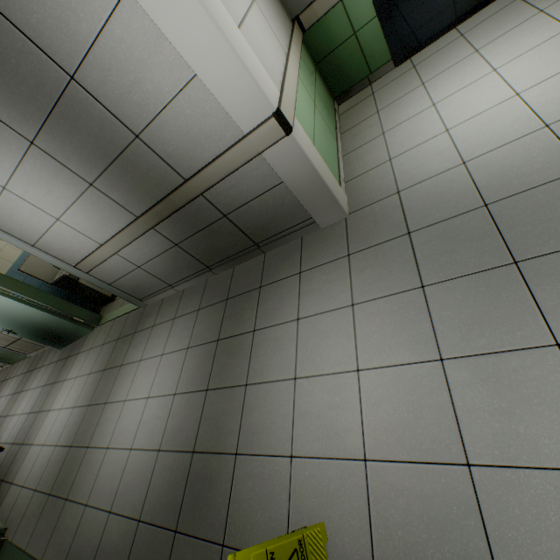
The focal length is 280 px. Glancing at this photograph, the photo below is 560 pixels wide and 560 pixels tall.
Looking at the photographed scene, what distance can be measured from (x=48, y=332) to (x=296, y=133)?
19.9ft

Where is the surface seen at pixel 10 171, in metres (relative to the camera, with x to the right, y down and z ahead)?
(-2.50, -1.01, 2.60)

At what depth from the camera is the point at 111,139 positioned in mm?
2262

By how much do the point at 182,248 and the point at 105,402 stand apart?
7.70 feet

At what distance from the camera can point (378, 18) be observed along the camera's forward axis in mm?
3223

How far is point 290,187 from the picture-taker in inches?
97.3

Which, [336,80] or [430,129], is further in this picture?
[336,80]

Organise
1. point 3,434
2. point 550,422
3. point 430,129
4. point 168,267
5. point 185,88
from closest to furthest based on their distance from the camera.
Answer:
point 550,422, point 185,88, point 430,129, point 168,267, point 3,434

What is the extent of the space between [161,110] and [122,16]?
515 millimetres

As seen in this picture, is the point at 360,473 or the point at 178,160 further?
the point at 178,160

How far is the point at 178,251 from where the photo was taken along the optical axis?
3.36m

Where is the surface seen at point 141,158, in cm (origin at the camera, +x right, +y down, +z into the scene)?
(-118, -103, 238)

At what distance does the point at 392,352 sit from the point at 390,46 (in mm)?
3744

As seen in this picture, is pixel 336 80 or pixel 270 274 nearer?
pixel 270 274

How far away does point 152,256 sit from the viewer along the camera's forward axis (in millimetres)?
3486

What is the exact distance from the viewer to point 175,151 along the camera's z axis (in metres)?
2.30

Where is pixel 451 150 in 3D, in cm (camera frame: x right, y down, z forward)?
(143, -108, 233)

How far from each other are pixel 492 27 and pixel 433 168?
1.89m

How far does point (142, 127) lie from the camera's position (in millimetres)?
2160

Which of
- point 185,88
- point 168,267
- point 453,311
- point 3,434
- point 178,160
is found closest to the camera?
point 453,311

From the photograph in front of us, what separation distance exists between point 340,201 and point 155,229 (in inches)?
78.9

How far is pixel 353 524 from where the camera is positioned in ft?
4.75

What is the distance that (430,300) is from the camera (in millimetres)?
1799
